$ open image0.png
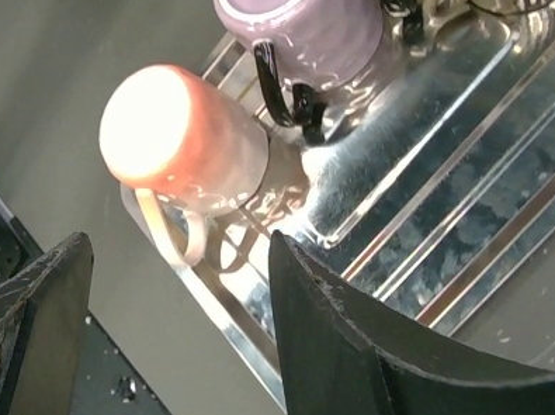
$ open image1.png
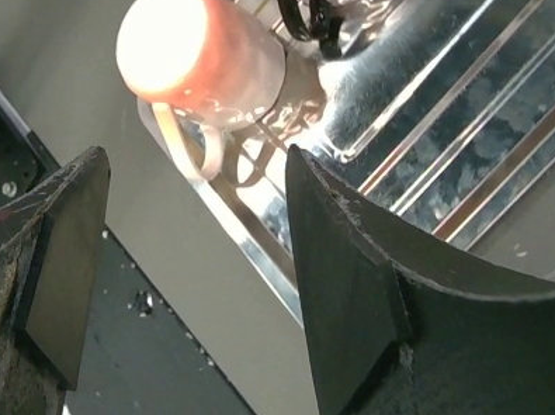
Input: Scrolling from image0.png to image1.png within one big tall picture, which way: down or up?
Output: down
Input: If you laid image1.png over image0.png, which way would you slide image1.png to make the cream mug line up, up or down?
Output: down
